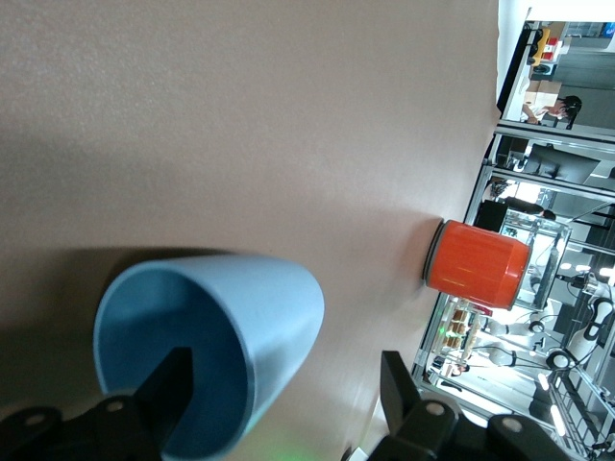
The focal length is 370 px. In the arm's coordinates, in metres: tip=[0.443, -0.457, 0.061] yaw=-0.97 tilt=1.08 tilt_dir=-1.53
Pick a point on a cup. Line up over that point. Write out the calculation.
Cup: at (216, 351)
Where the gripper would land: (283, 373)
Gap right in the image ≈ 0.005 m (as if seen from straight overhead; perspective puts the point's pixel left of the landing spot)
Gap up in the image ≈ -0.021 m (as if seen from straight overhead; perspective puts the point's pixel above the landing spot)
Image right, in the arm's axes = (cos(yaw), sin(yaw)) = (cos(-0.97), sin(-0.97)) = (0.565, -0.825)
Image up, in the arm's axes = (-sin(yaw), cos(yaw)) = (0.825, 0.565)
Move = gap right × image right + gap up × image up = 0.005 × (0.565, -0.825) + (-0.021) × (0.825, 0.565) = (-0.015, -0.016) m
Target = tip + move = (0.443, -0.457) + (-0.015, -0.016) = (0.428, -0.473) m
Length of the move = √((-0.015)² + (-0.016)²) = 0.022 m
Lined up already (within 0.02 m)? 0.022 ≥ 0.02, so no
